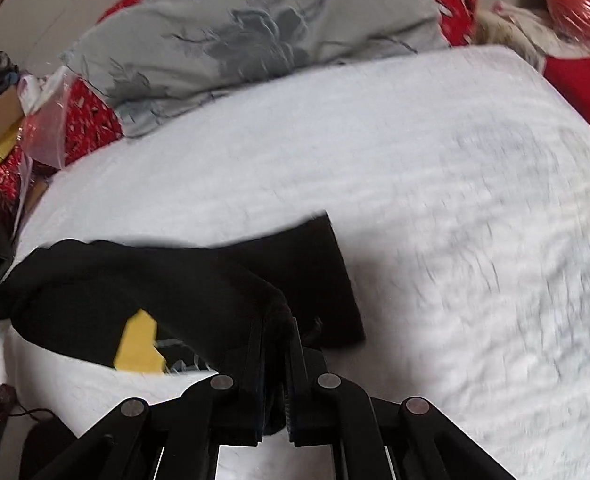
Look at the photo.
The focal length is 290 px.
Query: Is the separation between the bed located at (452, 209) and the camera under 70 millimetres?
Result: No
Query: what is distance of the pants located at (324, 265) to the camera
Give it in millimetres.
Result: 186 millimetres
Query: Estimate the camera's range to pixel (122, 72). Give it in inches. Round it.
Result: 15 inches
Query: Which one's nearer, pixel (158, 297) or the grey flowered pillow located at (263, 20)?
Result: Pixel (158, 297)
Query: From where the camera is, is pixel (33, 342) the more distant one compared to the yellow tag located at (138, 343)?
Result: Yes
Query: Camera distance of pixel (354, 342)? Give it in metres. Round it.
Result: 0.16 metres
